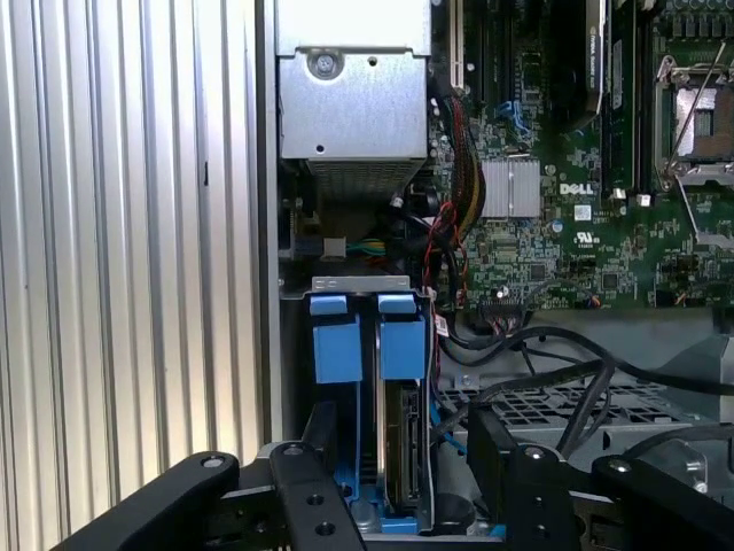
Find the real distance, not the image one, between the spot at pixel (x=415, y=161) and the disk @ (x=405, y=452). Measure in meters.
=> 0.134
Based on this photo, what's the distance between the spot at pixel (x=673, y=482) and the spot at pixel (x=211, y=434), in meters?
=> 0.331
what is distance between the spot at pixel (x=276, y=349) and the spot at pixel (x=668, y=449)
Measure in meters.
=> 0.210
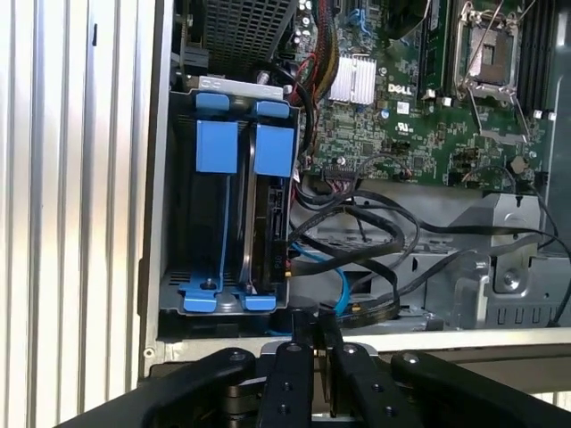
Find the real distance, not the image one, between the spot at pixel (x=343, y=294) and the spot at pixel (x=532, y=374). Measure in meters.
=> 0.138
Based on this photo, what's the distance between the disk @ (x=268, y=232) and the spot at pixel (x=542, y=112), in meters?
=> 0.366
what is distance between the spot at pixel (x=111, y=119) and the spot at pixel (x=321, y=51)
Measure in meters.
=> 0.193
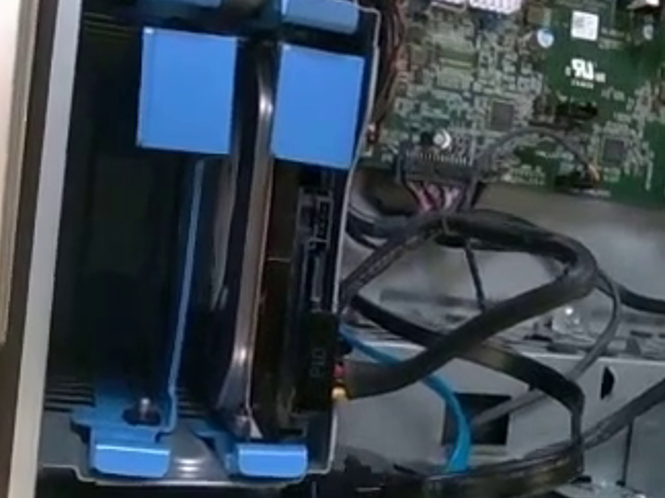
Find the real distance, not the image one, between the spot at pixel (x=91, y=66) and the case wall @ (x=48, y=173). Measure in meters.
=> 0.144
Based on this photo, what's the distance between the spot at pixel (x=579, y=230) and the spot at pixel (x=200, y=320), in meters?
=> 0.223
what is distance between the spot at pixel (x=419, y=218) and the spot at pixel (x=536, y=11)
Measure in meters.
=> 0.104
